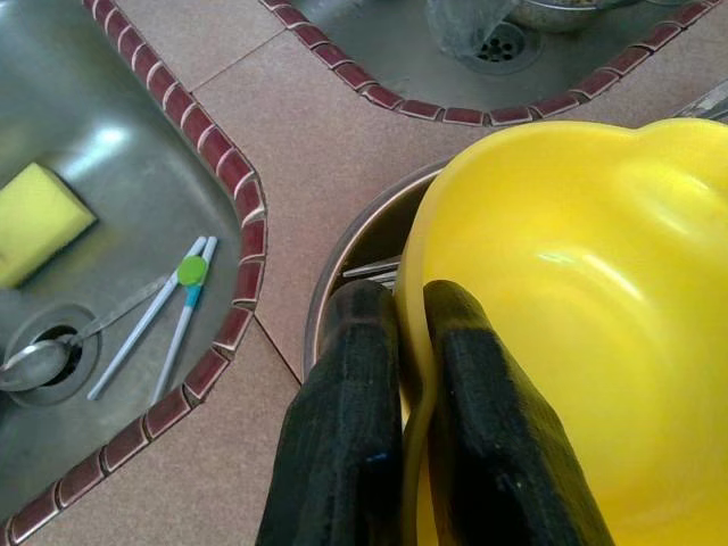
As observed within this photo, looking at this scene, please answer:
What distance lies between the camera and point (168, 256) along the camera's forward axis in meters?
0.39

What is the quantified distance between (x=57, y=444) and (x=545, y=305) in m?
0.37

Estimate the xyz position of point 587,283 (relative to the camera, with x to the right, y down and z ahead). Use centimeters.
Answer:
(7.3, 0.4, 15.4)

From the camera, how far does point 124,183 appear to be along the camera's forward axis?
41.5 cm

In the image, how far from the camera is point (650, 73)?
19.8 cm

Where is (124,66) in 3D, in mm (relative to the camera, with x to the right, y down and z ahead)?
(-149, -125, 277)

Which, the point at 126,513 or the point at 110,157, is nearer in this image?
the point at 126,513

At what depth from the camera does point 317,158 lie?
0.21m

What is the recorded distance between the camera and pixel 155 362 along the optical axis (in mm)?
351

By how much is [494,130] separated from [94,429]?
34.7 cm

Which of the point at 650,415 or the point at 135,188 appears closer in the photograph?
the point at 650,415

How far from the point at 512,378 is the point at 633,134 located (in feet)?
0.34

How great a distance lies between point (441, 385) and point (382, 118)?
167mm

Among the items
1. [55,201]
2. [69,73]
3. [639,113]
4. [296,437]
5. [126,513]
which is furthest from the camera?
[55,201]

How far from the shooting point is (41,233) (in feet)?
1.26

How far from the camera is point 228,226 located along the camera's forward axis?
37.3 cm

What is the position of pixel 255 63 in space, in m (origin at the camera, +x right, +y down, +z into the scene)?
(-0.059, -0.108, 0.236)

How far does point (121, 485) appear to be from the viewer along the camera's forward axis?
16.6 centimetres

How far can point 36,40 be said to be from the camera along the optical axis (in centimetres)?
32.2

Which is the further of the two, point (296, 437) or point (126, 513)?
point (126, 513)

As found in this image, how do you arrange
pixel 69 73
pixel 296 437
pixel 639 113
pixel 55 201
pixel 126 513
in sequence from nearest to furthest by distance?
pixel 296 437 < pixel 126 513 < pixel 639 113 < pixel 69 73 < pixel 55 201

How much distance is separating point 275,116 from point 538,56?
0.29m

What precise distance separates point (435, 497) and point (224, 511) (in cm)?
11.7
